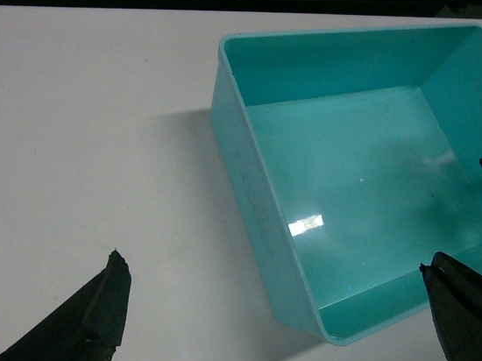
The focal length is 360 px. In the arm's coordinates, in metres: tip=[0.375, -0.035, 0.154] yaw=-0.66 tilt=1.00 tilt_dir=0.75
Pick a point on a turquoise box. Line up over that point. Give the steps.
Turquoise box: at (355, 134)
Where the gripper would land: (199, 331)
Offset right in the image ≈ 0.168 m
Offset up in the image ≈ 0.210 m
Image right, in the arm's axes = (cos(yaw), sin(yaw)) = (cos(-0.66), sin(-0.66)) = (0.790, -0.613)
Image up, in the arm's axes = (-sin(yaw), cos(yaw)) = (0.613, 0.790)
Move = offset right × image right + offset up × image up = 0.168 × (0.790, -0.613) + 0.210 × (0.613, 0.790) = (0.261, 0.063) m
Target = tip + move = (0.375, -0.035) + (0.261, 0.063) = (0.636, 0.028) m
Distance to move = √(0.261² + 0.063²) = 0.268 m
Lined up already (within 0.02 m)? 0.268 ≥ 0.02, so no
